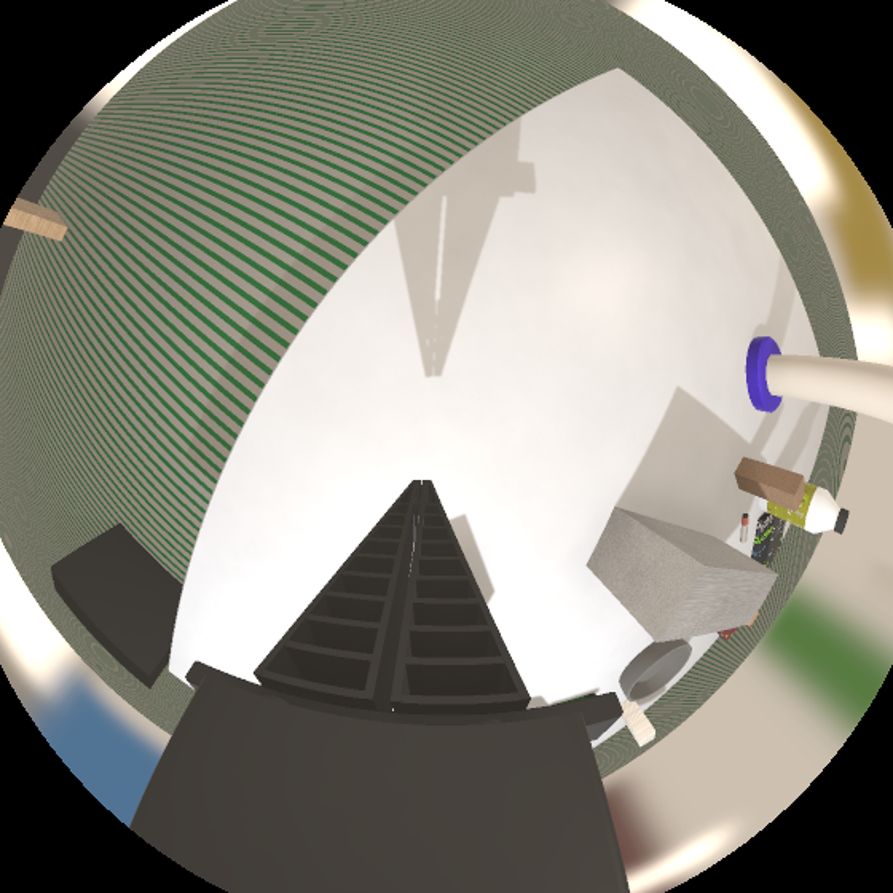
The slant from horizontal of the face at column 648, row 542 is 90 deg.
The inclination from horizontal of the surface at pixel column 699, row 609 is 0 deg.
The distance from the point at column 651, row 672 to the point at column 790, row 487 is 32 cm.
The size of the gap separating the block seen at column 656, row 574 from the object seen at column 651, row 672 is 9 cm.
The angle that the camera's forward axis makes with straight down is 13 deg.
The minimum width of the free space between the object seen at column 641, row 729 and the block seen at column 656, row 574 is 24 cm.
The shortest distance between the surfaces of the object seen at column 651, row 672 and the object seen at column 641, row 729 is 4 cm.
